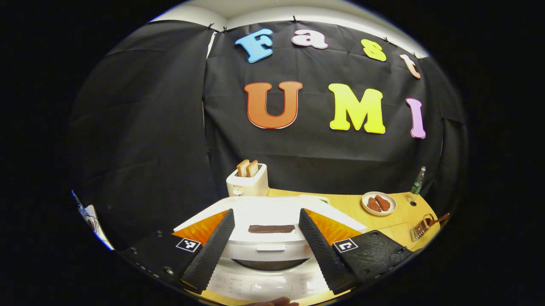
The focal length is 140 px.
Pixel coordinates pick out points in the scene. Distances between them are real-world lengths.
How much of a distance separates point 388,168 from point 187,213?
1.328 m

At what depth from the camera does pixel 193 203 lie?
2.398 feet

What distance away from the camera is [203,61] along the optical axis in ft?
2.109

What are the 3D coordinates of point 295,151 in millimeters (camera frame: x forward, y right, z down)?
(717, 122, -27)

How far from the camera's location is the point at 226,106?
28.95 inches

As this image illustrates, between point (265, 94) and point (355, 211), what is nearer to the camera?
point (355, 211)

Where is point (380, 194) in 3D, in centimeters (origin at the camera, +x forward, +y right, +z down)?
(52.8, 57.2, 23.9)

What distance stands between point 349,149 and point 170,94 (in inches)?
41.68

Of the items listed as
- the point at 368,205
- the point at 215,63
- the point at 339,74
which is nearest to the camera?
the point at 368,205

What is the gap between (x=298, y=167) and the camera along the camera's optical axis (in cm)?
73.7

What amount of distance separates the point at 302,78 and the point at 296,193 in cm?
69.7

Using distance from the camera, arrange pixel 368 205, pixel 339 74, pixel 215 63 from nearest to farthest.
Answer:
1. pixel 368 205
2. pixel 339 74
3. pixel 215 63

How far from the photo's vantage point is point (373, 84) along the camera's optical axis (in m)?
0.520

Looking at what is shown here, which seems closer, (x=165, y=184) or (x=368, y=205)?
(x=368, y=205)

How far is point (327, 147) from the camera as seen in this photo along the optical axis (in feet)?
2.229

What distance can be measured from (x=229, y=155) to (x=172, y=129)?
0.397 meters

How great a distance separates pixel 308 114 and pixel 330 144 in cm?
21.2

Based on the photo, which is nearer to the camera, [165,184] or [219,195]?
[165,184]

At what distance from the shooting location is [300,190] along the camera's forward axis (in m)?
0.769

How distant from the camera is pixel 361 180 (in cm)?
68.2

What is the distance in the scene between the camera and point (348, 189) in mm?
711

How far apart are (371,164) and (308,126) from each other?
453mm

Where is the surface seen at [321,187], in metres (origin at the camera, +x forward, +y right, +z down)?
(0.741, 0.284, 0.212)
